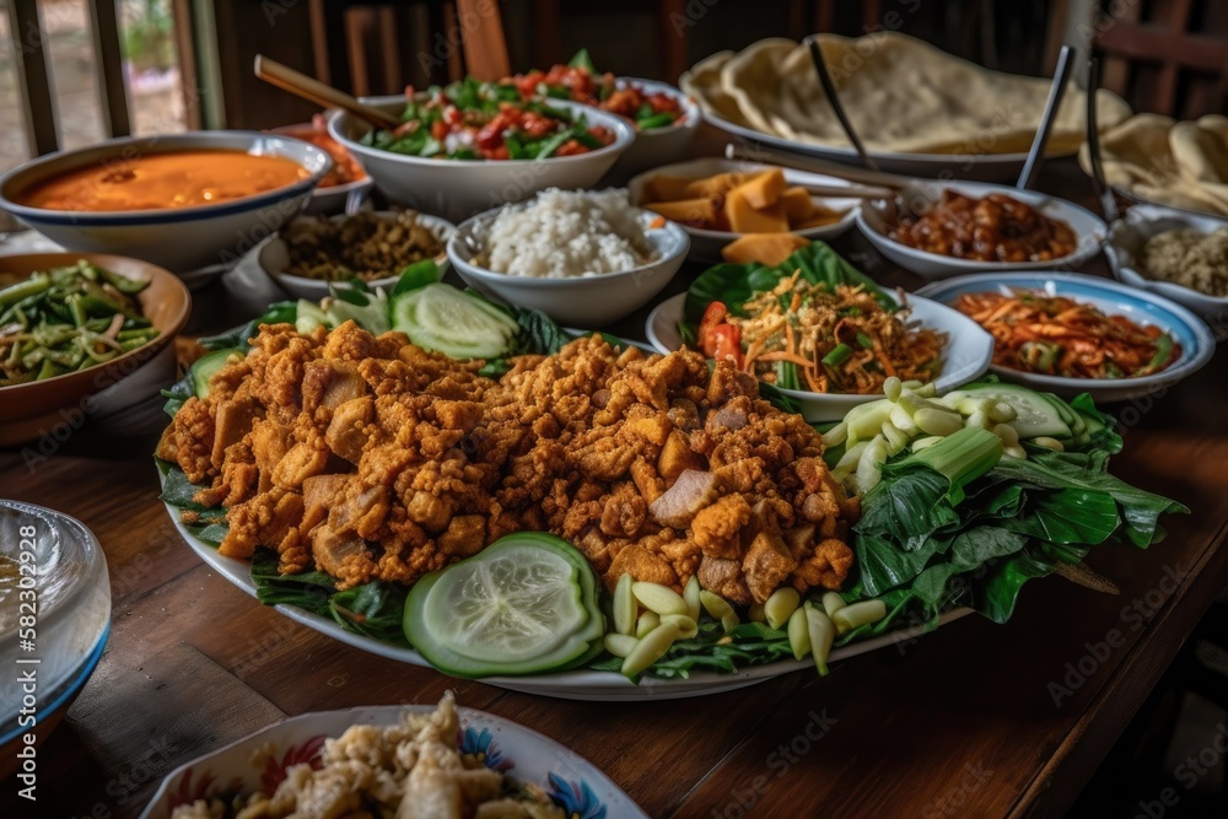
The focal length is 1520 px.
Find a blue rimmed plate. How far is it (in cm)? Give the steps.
Position in the image: (1109, 306)
Opposite edges: (925, 286), (1210, 357)
Apparent size = √((1210 − 925)² + (357 − 286)²) = 294 px
True size ≈ 17.9 cm
Distance from the camera = focal length × true size / apparent size = 1520 × 17.9 / 294 = 92.5 cm
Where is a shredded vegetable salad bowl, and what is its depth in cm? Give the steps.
Position in the image: (819, 330)
Opposite edges: (655, 308), (991, 355)
Apparent size = √((991 − 655)² + (355 − 308)²) = 339 px
True size ≈ 19.4 cm
Distance from the camera = focal length × true size / apparent size = 1520 × 19.4 / 339 = 87.0 cm
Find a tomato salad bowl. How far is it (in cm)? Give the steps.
Position in the image: (483, 147)
Opposite edges: (343, 145), (630, 145)
Apparent size = 630 − 343 = 287 px
True size ≈ 20.0 cm
Distance from the camera = focal length × true size / apparent size = 1520 × 20.0 / 287 = 105.9 cm
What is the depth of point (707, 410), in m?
0.74
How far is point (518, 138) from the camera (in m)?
1.07
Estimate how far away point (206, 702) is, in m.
0.66
